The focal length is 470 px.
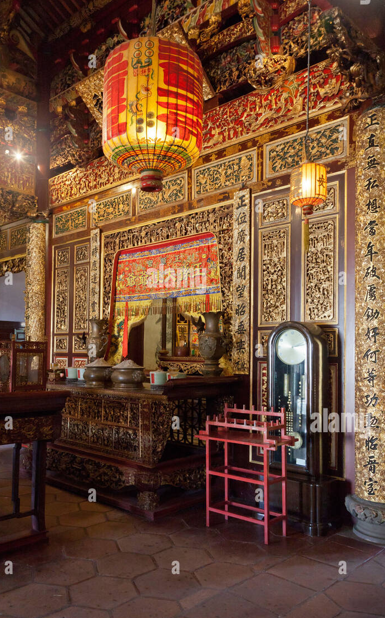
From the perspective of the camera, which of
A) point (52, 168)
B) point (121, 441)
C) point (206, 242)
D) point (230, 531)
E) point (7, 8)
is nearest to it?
point (230, 531)

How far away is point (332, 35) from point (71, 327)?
4.61m

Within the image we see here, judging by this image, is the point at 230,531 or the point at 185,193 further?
the point at 185,193

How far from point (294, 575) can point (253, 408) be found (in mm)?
1680

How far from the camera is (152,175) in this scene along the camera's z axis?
2.39 m

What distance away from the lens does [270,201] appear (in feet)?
13.8

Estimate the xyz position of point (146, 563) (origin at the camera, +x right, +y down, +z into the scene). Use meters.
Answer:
(-0.26, 1.43, 2.68)

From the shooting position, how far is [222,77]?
15.5ft

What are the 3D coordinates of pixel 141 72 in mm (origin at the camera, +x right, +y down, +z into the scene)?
(-253, -1177, 2336)

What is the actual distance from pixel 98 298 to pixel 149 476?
114 inches

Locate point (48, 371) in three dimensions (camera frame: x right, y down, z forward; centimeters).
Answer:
(-167, 73, 544)

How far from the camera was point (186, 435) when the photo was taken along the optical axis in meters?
4.75

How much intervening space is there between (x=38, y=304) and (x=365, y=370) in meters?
4.90

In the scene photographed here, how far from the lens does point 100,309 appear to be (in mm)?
5890

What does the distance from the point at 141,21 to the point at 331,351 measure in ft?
13.2

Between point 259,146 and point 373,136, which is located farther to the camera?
point 259,146

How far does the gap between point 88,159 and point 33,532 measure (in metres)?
4.61

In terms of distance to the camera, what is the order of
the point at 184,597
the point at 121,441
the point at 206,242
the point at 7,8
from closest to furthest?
the point at 184,597, the point at 121,441, the point at 206,242, the point at 7,8

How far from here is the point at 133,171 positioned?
2614mm

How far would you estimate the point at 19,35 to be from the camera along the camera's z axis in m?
6.13

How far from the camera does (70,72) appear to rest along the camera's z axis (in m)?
6.05

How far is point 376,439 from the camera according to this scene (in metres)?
3.23
